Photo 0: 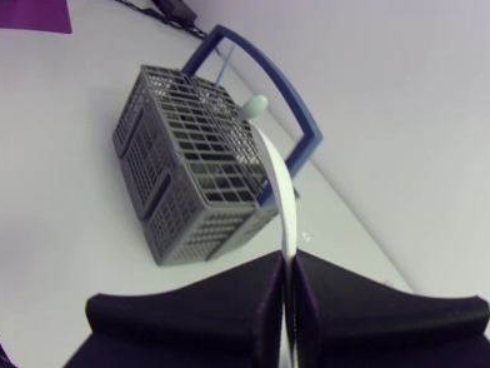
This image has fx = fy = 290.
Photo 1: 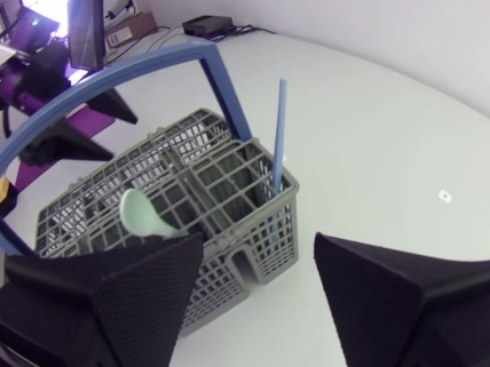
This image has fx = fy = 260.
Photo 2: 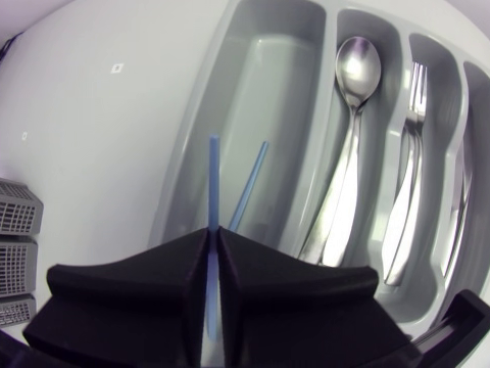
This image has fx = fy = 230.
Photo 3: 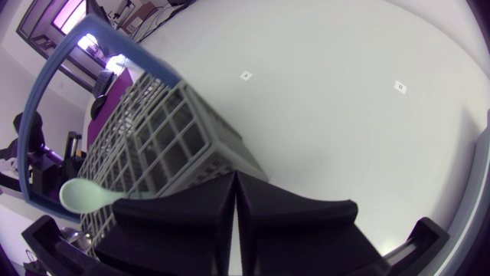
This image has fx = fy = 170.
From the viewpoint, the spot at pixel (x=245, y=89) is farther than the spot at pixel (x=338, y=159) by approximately 0.095 m.
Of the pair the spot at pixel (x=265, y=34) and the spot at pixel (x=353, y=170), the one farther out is the spot at pixel (x=265, y=34).
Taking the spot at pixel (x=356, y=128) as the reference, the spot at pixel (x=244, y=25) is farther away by 0.175 m.
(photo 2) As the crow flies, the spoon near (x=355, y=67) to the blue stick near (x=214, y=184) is 0.159 m.
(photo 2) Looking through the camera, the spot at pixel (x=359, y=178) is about 0.174 m away.
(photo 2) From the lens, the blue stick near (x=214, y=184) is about 0.101 m away.
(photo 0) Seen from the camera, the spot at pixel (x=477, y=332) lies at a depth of 0.032 m.
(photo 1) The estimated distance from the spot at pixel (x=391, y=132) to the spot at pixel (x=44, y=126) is 0.416 m.
